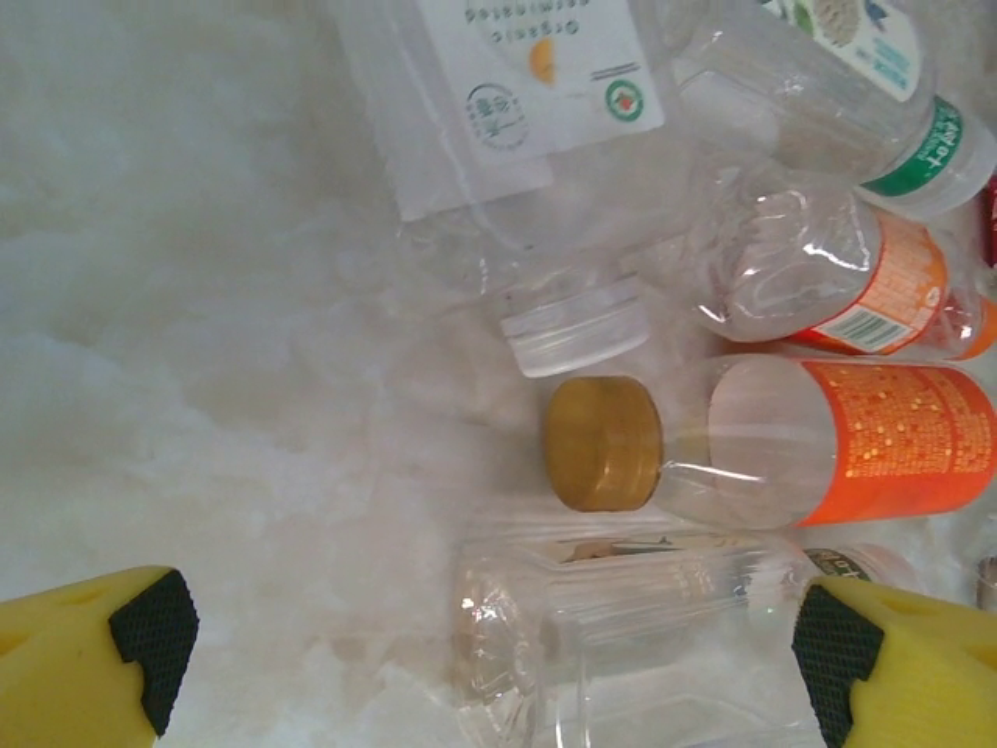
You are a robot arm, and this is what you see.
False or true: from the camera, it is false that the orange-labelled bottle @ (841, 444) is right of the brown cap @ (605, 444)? false
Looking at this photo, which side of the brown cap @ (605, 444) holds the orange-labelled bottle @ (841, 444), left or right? right
